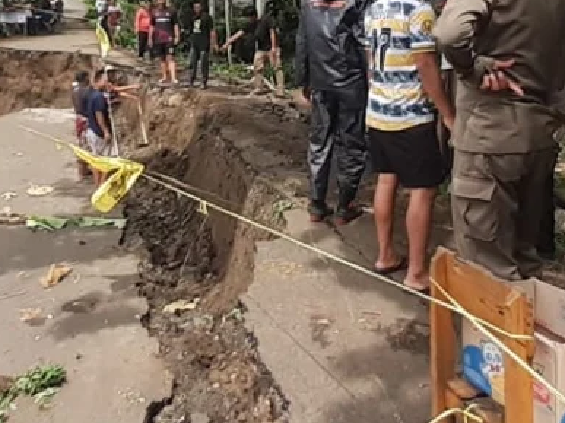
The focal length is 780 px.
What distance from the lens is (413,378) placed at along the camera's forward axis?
3.34 metres

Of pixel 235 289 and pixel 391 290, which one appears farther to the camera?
pixel 235 289

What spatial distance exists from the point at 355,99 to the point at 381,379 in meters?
1.84

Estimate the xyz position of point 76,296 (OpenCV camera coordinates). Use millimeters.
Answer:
(-1472, 584, 5714)

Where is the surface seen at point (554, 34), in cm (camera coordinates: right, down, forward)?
(91, -60, 257)

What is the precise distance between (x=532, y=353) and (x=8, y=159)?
9.06 m

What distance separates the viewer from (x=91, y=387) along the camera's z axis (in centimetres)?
440

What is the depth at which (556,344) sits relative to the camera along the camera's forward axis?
1933mm

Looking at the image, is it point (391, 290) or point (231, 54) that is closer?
point (391, 290)

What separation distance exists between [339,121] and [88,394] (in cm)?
210

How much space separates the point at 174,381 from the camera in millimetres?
4386

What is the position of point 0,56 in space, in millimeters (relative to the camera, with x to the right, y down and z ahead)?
(-5873, -3260, 15926)

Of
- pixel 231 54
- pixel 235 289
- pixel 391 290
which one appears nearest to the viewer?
pixel 391 290

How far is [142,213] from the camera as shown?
7.84 meters

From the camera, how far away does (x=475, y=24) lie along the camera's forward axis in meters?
2.44

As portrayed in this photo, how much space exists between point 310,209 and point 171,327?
45.3 inches

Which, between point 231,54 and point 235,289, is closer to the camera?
point 235,289

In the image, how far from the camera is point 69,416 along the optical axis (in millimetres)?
4171

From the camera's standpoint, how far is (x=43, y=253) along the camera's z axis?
6.68 m

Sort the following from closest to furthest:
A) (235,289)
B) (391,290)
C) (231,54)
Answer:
(391,290), (235,289), (231,54)

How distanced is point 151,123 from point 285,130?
11.9 feet

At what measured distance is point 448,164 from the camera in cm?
434

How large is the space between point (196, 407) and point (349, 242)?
52.1 inches
